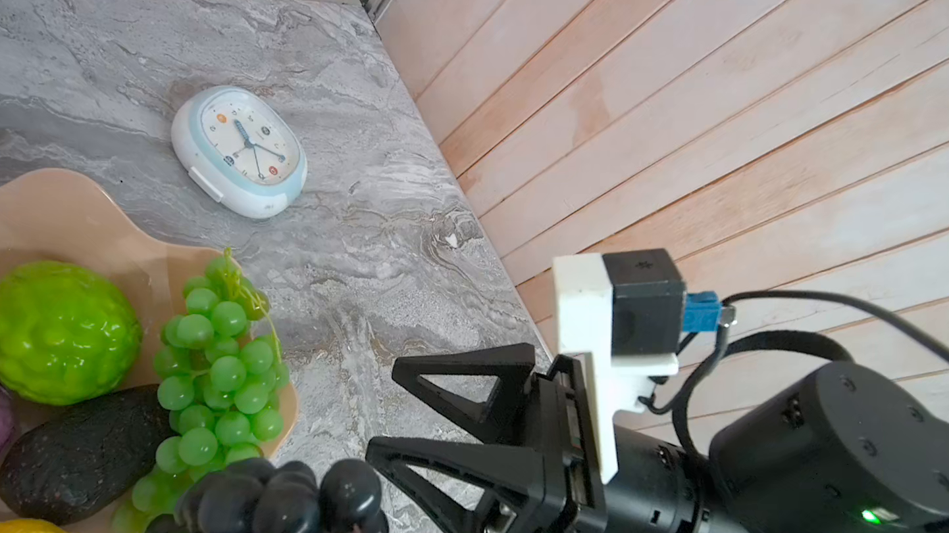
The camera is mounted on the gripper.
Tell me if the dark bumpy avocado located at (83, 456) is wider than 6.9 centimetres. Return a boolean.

False

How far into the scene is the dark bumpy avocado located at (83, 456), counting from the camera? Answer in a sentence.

From where the picture was taken, the dark bumpy avocado located at (83, 456) is about 22.6 centimetres away.

